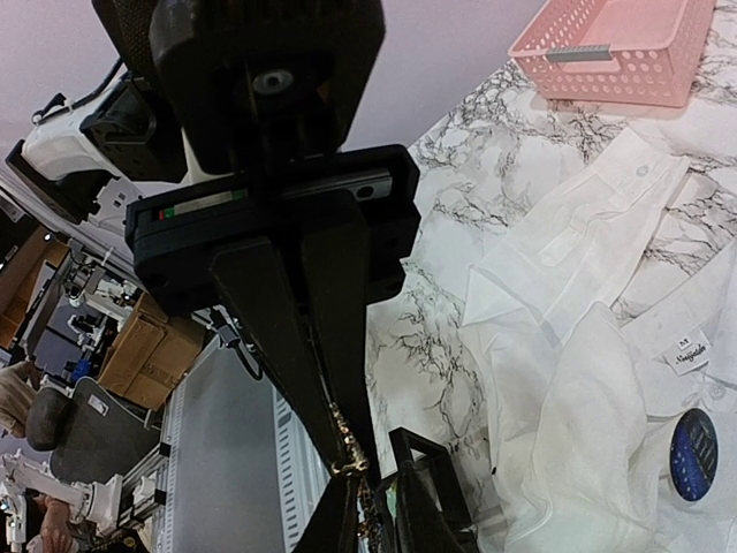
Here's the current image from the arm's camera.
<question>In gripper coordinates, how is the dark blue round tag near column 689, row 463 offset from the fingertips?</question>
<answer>0.138 metres to the right, 0.037 metres down, 0.009 metres forward</answer>
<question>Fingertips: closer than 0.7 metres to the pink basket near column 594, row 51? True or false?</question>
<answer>true</answer>
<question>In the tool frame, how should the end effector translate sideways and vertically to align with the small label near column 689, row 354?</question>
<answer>0.208 metres to the right, 0.042 metres down</answer>
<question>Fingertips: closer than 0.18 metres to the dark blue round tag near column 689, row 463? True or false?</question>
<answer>true</answer>
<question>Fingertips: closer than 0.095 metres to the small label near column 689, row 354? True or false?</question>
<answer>false</answer>
